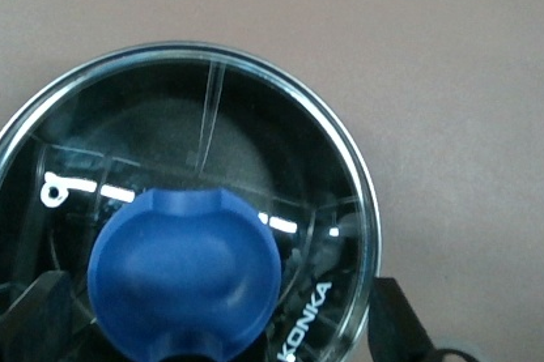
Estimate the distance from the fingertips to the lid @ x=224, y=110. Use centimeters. About 14cm
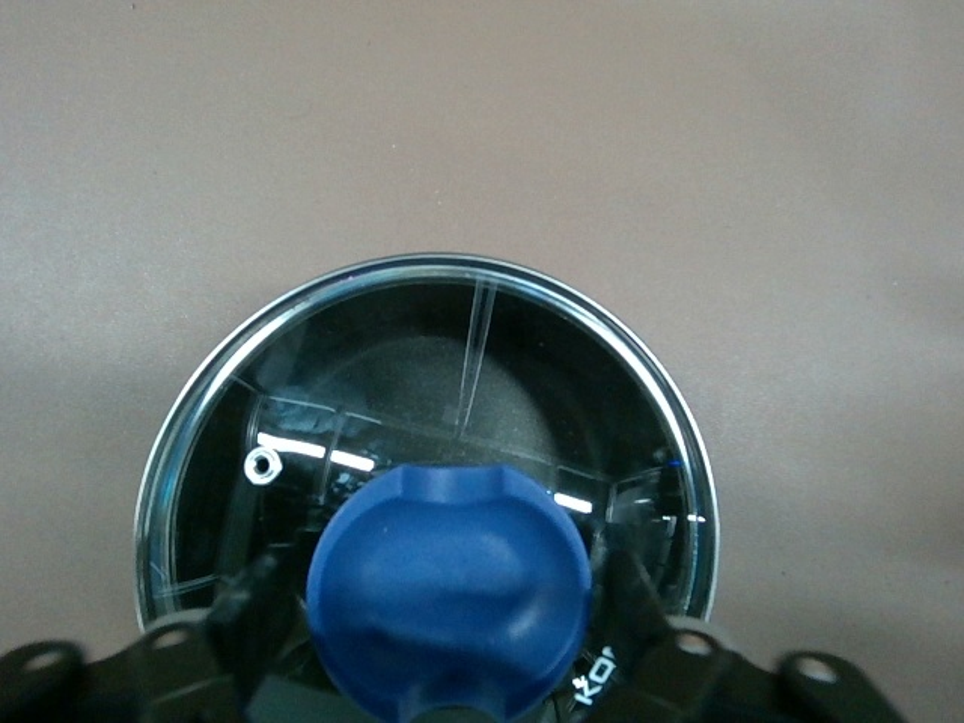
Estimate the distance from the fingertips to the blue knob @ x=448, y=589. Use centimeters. About 4cm
